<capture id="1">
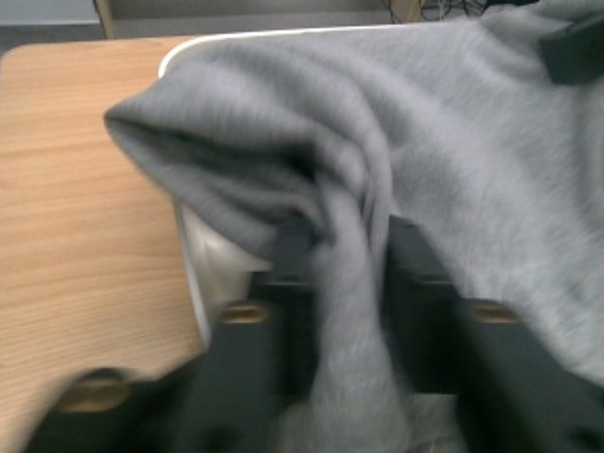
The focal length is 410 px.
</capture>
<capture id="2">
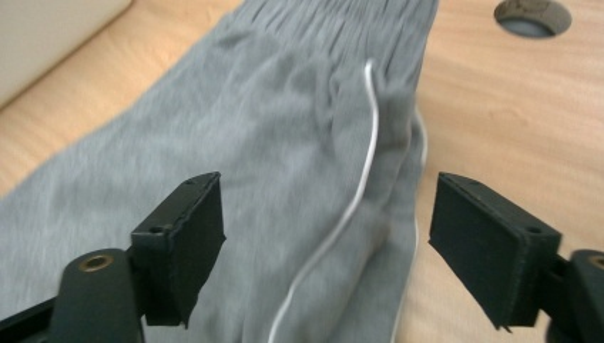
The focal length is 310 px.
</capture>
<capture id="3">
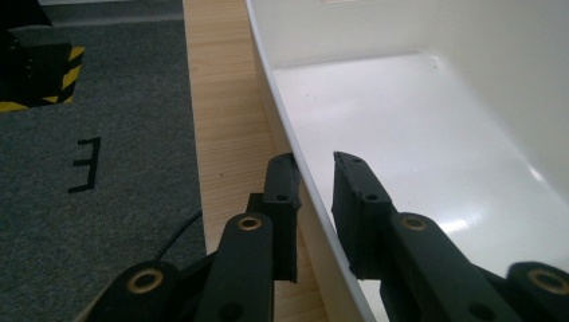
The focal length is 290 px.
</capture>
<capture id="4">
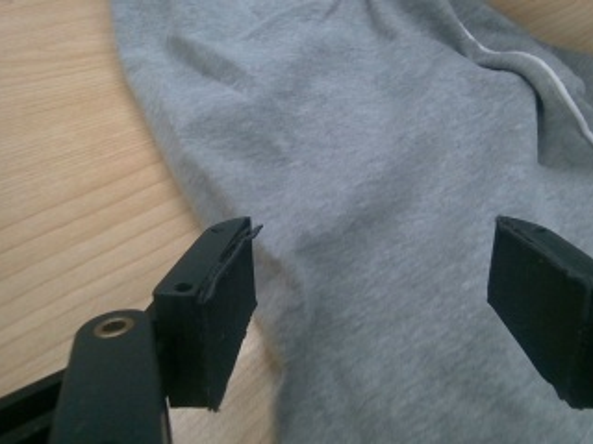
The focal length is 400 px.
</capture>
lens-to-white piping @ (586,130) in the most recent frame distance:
7 inches.
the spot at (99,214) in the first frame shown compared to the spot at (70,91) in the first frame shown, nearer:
The spot at (99,214) in the first frame shown.
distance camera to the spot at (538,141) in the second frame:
7 inches.
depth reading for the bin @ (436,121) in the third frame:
9 inches.
